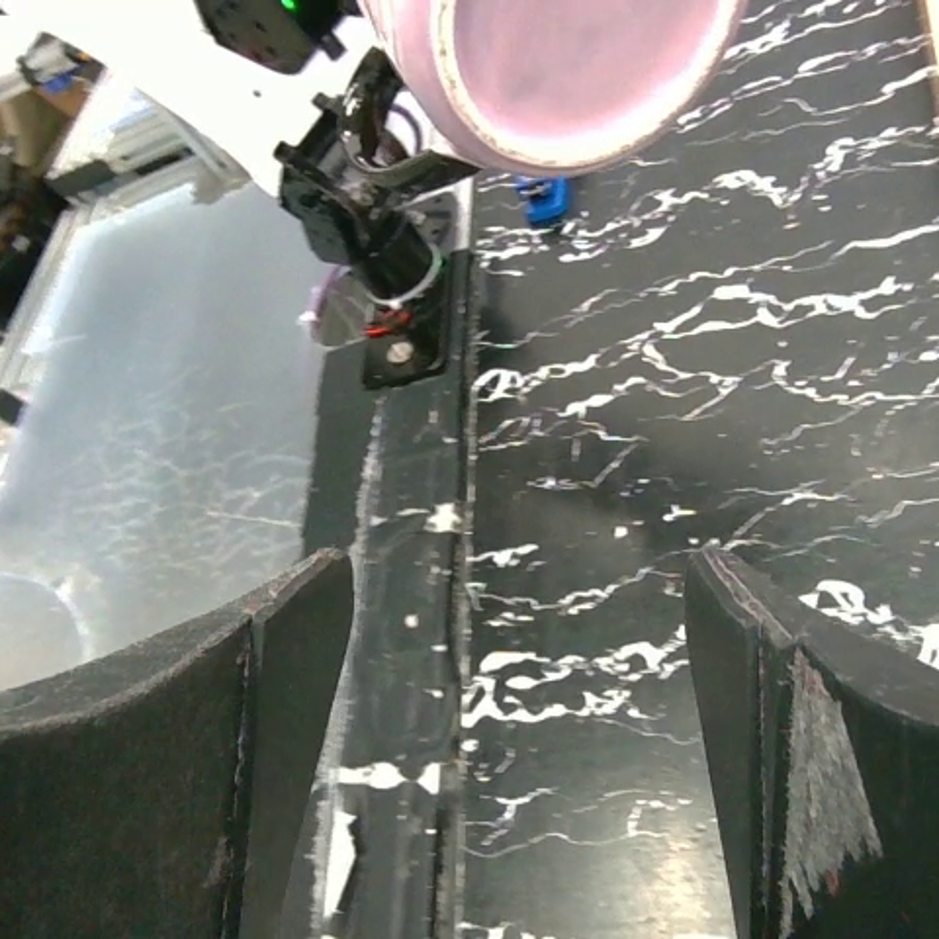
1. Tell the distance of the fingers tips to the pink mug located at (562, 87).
11.1 centimetres
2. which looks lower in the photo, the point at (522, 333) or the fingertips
the fingertips
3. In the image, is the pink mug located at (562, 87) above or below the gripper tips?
above
